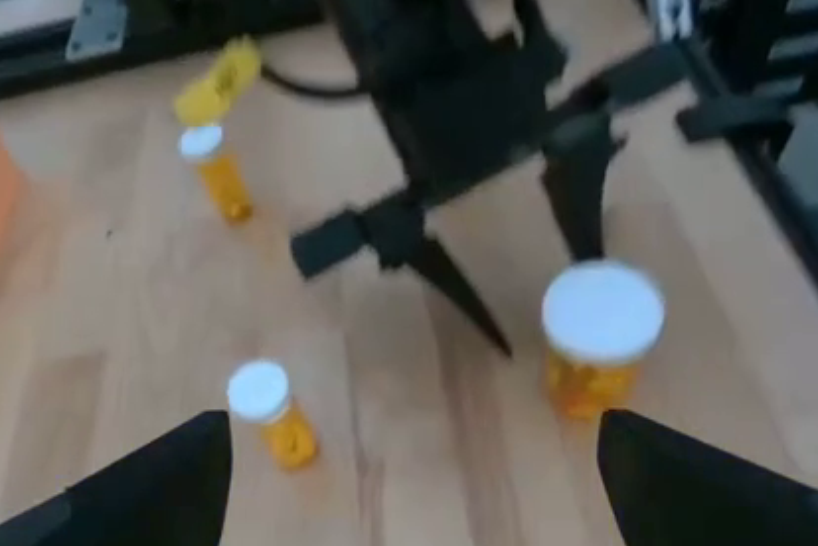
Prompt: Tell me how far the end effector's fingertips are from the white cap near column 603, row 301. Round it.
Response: 17 cm

